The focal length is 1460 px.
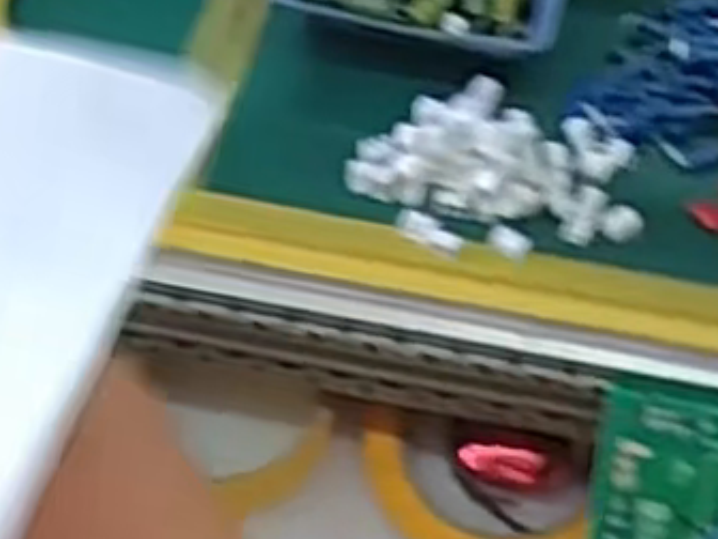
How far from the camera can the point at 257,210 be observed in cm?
47.5

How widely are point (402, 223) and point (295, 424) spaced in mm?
91

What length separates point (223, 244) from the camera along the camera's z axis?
475 mm

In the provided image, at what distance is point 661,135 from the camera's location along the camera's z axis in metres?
0.507

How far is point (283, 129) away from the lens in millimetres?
518

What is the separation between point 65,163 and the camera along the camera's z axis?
0.799 feet

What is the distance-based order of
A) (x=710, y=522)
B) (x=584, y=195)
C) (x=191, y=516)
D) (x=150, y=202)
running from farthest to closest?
(x=584, y=195), (x=710, y=522), (x=191, y=516), (x=150, y=202)

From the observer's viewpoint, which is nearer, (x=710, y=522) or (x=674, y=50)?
(x=710, y=522)

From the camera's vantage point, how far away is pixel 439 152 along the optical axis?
0.488 m

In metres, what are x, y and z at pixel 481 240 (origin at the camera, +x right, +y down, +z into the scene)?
(0.041, -0.010, 0.484)

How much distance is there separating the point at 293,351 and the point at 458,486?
0.089m

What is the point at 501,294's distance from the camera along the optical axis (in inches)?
18.96

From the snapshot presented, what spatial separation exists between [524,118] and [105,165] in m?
0.286

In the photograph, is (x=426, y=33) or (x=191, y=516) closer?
(x=191, y=516)

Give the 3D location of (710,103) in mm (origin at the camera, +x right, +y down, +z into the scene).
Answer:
(123, -58, 508)

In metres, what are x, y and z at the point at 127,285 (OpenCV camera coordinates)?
(-0.036, 0.002, 0.227)

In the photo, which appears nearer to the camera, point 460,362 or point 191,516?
point 191,516

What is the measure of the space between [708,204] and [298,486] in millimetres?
177

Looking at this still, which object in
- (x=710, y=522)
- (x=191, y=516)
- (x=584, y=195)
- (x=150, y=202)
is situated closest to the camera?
(x=150, y=202)

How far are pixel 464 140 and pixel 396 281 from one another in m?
0.054

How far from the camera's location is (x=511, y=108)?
515mm

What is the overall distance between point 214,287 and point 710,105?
0.601ft

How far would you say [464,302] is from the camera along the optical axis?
0.483m
